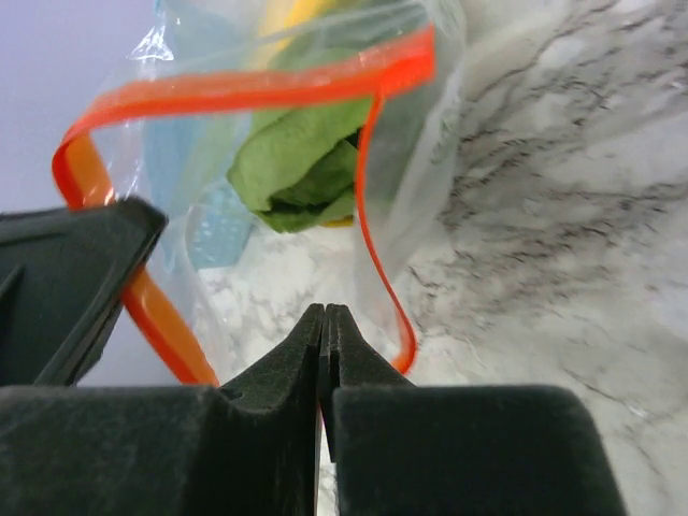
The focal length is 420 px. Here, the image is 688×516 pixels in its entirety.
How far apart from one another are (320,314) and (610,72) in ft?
0.53

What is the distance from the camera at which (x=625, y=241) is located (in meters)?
0.17

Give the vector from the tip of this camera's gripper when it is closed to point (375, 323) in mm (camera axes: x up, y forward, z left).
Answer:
(-28, 161, -29)

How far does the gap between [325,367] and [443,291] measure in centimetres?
18.0

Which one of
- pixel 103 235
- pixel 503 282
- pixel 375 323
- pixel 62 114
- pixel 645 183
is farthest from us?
pixel 62 114

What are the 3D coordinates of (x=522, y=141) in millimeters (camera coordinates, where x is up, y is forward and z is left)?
(60, 213, -89)

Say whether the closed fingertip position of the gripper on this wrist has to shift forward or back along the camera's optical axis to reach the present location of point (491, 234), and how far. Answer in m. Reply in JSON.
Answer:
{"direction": "forward", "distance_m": 0.080}

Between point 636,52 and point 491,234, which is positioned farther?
point 491,234

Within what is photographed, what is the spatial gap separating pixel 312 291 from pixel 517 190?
217 mm

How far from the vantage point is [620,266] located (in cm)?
17.7

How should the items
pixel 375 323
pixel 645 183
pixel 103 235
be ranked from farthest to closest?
1. pixel 375 323
2. pixel 645 183
3. pixel 103 235

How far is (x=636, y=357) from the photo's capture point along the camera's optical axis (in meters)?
0.17

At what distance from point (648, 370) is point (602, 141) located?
0.10 metres

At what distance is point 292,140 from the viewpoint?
0.589ft

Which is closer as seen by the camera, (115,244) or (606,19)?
(115,244)

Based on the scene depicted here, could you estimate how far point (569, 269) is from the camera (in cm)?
19.5

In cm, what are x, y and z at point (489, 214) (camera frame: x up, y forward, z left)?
(2.5, 23.0, -7.8)

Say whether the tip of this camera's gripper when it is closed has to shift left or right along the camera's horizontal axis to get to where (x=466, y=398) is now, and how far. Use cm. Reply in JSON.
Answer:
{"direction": "right", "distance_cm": 1.6}

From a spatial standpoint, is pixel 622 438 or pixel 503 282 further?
pixel 503 282

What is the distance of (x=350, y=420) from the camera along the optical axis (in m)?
0.03

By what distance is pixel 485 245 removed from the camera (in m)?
0.23

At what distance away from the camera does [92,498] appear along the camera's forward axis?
29mm

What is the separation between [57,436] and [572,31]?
0.769 feet

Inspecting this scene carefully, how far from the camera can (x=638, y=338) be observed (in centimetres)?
17.2

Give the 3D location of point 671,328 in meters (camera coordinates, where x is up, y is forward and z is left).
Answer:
(-0.027, 0.163, -0.127)

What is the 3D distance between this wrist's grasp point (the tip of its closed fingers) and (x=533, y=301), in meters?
0.12

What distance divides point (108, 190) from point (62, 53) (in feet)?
2.28
